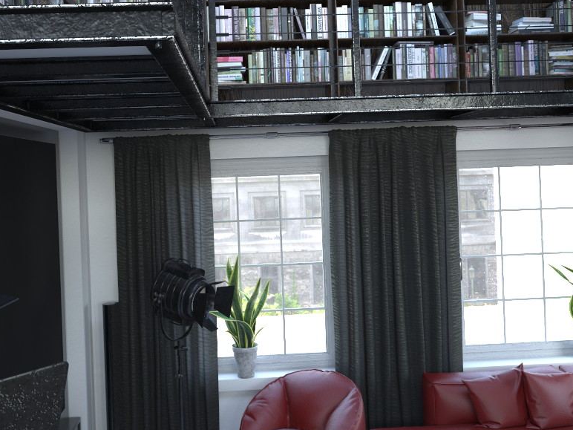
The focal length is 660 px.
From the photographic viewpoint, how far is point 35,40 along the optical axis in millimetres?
1574

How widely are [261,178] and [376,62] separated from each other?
1200 millimetres

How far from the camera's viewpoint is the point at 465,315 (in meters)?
5.13

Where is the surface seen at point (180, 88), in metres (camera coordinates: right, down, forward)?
(-0.41, -0.49, 2.52)

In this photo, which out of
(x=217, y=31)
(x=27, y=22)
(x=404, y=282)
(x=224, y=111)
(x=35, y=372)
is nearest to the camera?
(x=35, y=372)

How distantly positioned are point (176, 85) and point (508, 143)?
325 cm

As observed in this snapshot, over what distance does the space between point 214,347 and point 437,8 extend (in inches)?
113

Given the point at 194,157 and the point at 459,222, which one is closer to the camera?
the point at 194,157

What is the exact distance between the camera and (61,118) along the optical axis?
3.78 meters

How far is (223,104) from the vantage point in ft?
12.6

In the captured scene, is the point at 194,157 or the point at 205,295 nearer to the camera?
the point at 205,295

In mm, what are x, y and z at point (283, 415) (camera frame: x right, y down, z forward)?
(-24, 1329, 4475)

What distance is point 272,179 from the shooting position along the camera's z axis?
16.3ft

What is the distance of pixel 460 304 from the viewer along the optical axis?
491cm

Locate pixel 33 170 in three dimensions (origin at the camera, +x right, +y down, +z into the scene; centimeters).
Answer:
(-150, -26, 385)

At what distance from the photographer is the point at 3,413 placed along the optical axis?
22.6 inches

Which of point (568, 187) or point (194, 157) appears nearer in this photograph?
point (194, 157)

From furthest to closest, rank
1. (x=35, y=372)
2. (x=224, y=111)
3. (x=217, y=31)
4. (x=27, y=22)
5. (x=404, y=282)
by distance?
(x=404, y=282), (x=217, y=31), (x=224, y=111), (x=27, y=22), (x=35, y=372)

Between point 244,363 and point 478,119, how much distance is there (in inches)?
97.7

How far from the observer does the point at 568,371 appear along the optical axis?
15.7 feet

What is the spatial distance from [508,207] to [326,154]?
1.48 metres

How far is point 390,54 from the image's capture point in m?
4.61

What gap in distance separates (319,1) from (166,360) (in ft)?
9.03
